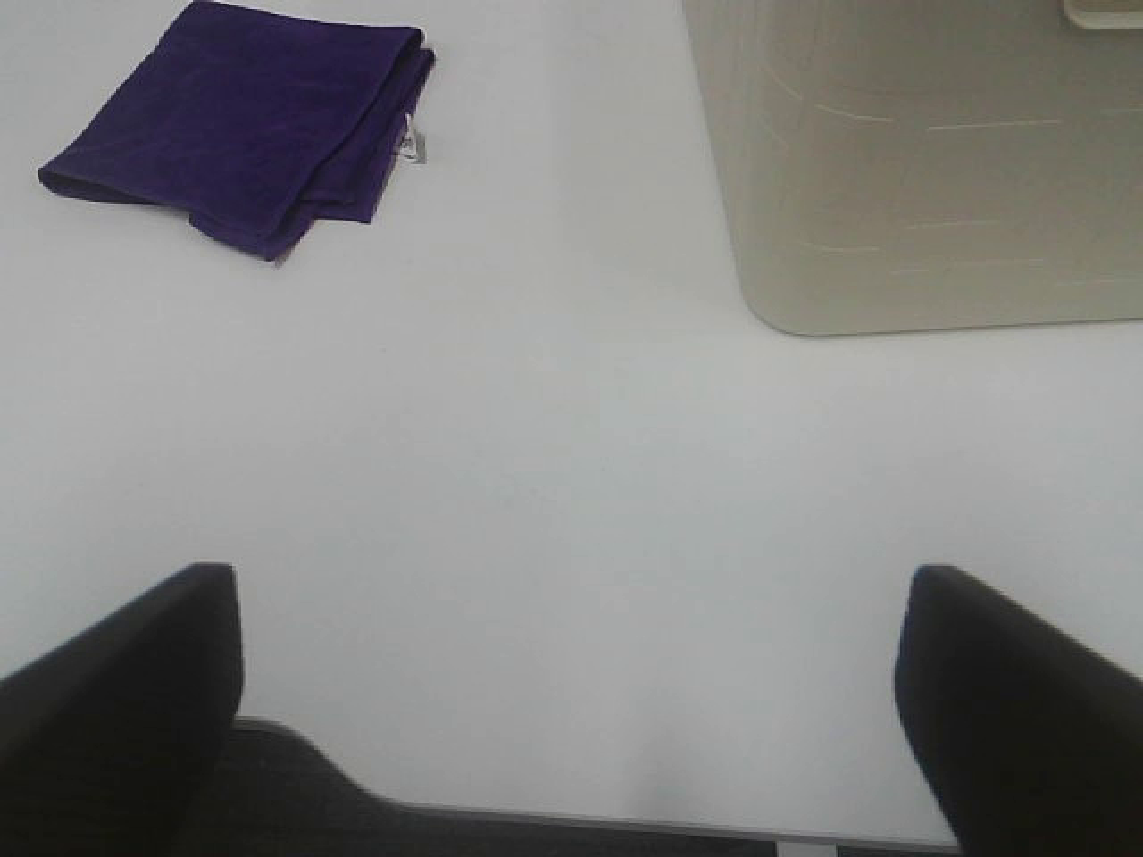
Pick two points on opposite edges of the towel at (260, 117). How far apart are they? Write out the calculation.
Real size ≈ 15.5 cm
Edges: (129, 77), (392, 159)
Apparent size = √((392 - 129)² + (159 - 77)²) = 275 px
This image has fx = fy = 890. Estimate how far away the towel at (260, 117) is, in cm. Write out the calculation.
Distance from the camera = focal length · real size / apparent size = 890 · 15.5 / 275 = 50.2 cm
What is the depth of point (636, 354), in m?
0.41
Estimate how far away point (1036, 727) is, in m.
0.09
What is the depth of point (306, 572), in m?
0.35
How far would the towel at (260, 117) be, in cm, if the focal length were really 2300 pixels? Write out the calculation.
Distance from the camera = focal length · real size / apparent size = 2300 · 15.5 / 275 = 129.6 cm
